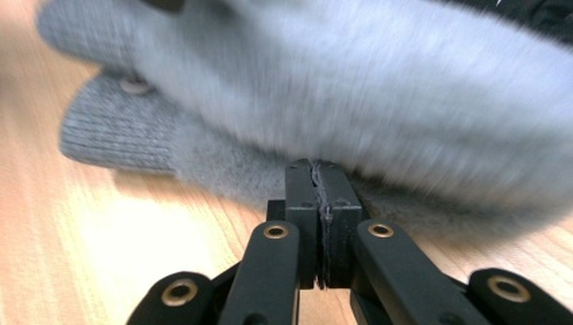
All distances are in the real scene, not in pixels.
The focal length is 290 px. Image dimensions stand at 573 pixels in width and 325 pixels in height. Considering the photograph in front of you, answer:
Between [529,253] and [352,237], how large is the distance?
0.10m

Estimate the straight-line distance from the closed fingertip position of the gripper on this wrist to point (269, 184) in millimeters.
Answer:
16

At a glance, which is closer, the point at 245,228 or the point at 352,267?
the point at 352,267

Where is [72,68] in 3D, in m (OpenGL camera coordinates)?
(-0.163, 0.072, -0.223)

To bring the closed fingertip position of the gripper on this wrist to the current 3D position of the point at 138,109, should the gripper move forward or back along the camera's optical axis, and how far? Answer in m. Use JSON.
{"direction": "forward", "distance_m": 0.019}

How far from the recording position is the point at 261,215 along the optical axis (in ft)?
0.46

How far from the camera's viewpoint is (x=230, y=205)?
148 mm

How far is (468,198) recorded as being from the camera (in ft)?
0.29

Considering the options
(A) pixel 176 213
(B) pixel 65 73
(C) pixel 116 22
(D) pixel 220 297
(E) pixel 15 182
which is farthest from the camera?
(B) pixel 65 73

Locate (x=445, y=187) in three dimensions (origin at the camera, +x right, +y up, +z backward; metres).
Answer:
(0.048, -0.008, -0.088)

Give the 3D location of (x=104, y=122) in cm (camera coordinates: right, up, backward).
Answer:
(-8.0, 1.7, -12.9)

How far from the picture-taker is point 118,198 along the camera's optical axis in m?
0.16

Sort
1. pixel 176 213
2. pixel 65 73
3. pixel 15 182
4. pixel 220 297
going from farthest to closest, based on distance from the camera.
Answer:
pixel 65 73
pixel 15 182
pixel 176 213
pixel 220 297

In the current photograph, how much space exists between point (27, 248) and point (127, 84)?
0.10 meters

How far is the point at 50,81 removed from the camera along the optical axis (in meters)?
0.22

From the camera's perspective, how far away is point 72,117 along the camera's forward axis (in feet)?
0.42

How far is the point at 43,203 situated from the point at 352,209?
0.18m

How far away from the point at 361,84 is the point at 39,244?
173 mm

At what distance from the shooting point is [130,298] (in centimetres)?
13.1

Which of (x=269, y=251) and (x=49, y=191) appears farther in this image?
(x=49, y=191)

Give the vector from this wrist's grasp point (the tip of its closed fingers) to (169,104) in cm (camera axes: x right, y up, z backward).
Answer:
(-6.1, 3.2, -2.0)

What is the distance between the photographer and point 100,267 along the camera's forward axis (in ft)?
0.46

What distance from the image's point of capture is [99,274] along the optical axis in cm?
13.8

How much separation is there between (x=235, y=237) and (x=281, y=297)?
0.10 m

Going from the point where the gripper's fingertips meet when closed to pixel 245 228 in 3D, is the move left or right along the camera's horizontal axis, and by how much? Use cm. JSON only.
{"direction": "left", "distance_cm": 2.8}

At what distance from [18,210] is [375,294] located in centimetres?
19.4

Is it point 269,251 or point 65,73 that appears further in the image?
point 65,73
